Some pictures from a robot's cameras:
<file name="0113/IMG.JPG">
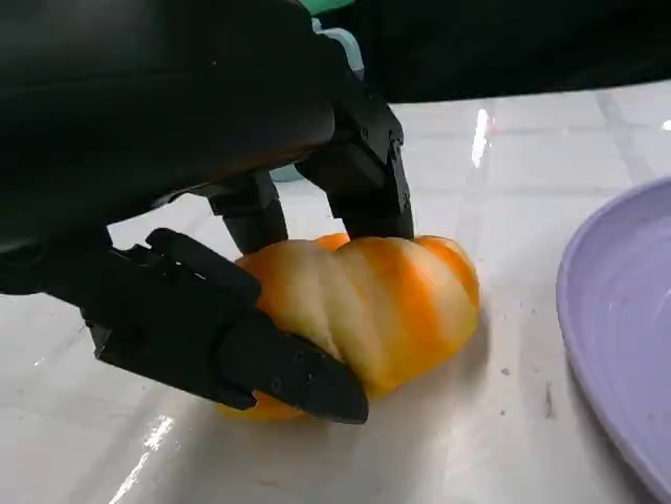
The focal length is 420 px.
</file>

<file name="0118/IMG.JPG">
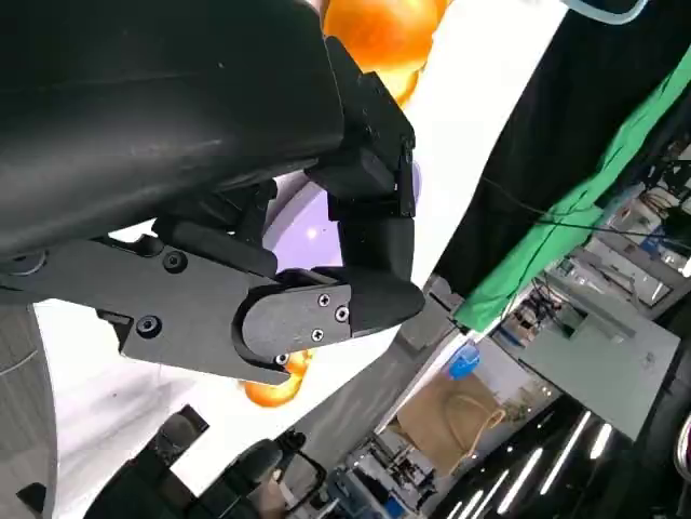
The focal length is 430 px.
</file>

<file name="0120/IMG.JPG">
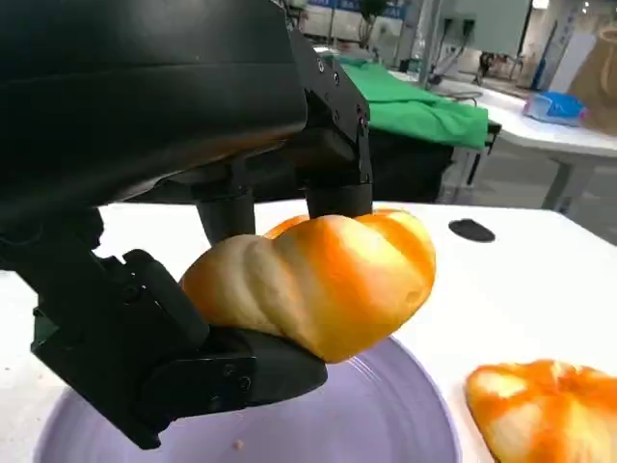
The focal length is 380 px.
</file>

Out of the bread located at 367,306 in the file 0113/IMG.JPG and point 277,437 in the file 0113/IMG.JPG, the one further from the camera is point 277,437 in the file 0113/IMG.JPG.
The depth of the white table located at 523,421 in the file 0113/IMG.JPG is 13.1 cm.
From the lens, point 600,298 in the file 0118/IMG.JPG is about 141.1 cm away.
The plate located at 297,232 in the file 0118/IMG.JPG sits 32.2 cm from the camera.
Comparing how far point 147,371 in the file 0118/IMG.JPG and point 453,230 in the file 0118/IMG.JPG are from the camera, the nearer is point 147,371 in the file 0118/IMG.JPG.
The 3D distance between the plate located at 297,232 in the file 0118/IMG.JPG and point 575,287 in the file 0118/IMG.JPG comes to 133.2 cm.
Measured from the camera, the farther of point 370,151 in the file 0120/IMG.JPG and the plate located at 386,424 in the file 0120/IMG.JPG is point 370,151 in the file 0120/IMG.JPG.
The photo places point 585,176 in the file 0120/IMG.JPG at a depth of 86.8 cm.
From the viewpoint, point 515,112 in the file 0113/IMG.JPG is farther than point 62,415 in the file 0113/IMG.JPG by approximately 17.7 cm.
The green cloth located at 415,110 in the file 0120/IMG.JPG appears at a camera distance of 68.4 cm.
